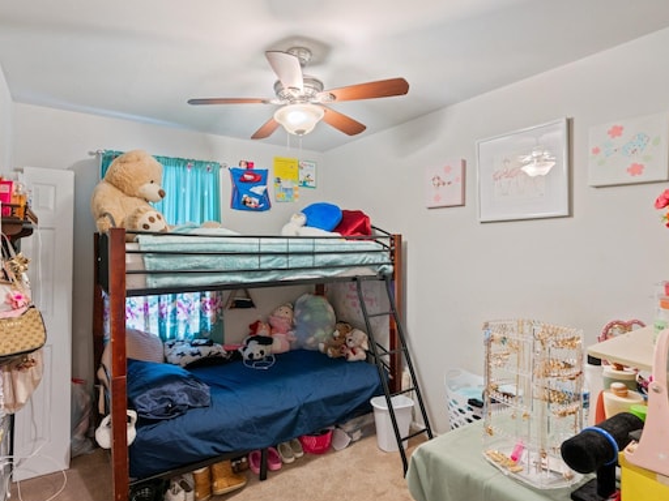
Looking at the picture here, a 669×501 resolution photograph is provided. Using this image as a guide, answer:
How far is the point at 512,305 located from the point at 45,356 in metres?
2.94

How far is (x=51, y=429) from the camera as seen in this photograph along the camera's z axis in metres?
2.25

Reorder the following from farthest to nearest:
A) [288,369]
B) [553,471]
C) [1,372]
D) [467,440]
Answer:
[288,369] > [1,372] > [467,440] > [553,471]

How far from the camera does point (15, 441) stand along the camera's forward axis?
2161 mm

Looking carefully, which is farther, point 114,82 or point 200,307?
point 200,307

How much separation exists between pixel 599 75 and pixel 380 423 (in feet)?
7.98

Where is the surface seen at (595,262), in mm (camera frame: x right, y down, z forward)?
(1341, 67, 2091)

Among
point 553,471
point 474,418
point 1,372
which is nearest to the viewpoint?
point 553,471

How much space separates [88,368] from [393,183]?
279 cm

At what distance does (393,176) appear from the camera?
10.4 ft

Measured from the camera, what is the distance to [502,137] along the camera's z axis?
2.46 meters

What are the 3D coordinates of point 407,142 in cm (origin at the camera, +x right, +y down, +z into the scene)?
(56, -85, 306)

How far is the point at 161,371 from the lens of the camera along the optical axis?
7.56 feet

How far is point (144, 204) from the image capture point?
2450 millimetres

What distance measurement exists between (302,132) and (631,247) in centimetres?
174

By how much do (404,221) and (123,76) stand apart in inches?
85.9

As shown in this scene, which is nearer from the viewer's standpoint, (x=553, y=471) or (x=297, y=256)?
(x=553, y=471)

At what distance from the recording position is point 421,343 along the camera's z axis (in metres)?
2.96

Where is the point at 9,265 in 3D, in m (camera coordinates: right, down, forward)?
(-1.48, 0.07, 1.60)

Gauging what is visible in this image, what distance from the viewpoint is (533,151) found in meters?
2.31

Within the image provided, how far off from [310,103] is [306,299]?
6.53 feet

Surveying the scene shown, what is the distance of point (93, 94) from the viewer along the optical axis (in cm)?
237
